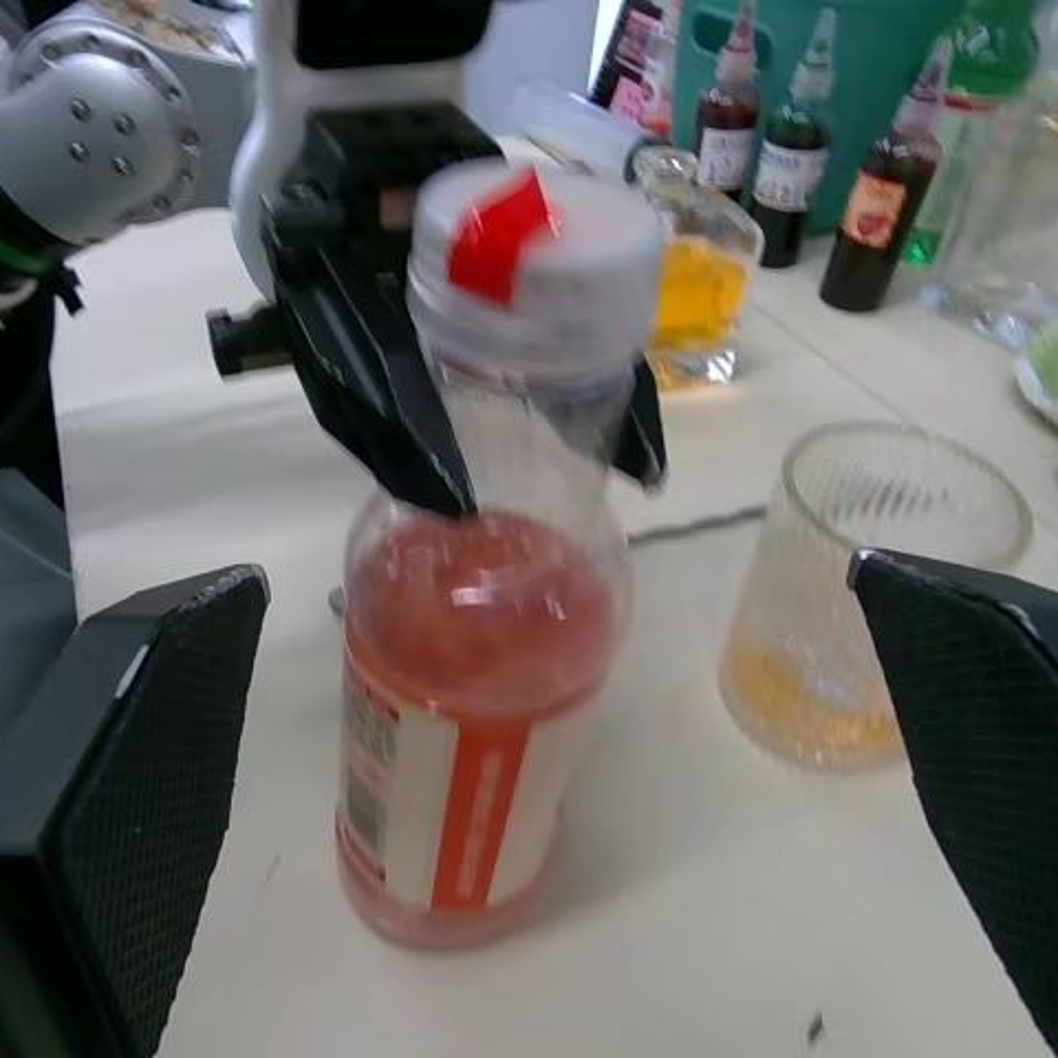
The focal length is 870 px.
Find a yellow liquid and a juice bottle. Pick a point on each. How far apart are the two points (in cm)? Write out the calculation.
Yellow liquid: at (702, 285), depth ≈ 41.5 cm
Juice bottle: at (486, 618), depth ≈ 15.9 cm
Offset in the image plane ≈ 17.0 cm
Depth offset = 41.5 - 15.9 = 25.6 cm
Total distance = √(offset in the image plane² + depth offset²) = √(17.0² + 25.6²) = 30.7 cm
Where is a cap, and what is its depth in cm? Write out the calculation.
Position in the image: (574, 309)
Opposite edges: (410, 255), (657, 285)
Apparent size = √((657 - 410)² + (285 - 255)²) = 249 px
True size ≈ 3.5 cm
Depth = focal length · true size / apparent size = 870 · 3.5 / 249 = 12.2 cm
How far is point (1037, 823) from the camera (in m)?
0.071
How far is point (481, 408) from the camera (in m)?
0.134
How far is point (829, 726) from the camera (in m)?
0.268
